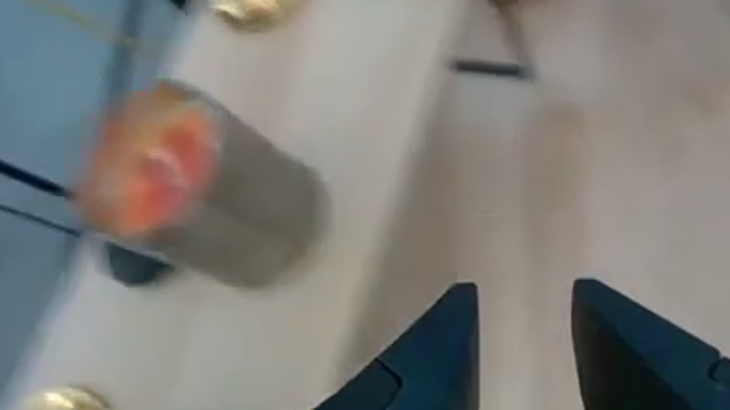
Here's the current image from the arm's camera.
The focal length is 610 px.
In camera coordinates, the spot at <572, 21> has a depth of 47.2 cm.
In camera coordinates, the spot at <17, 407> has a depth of 37.5 cm.
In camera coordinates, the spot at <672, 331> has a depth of 7.7 cm.
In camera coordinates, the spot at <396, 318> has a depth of 45.2 cm.
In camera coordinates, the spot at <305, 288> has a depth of 31.7 cm.
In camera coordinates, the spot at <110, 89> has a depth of 204.2 cm.
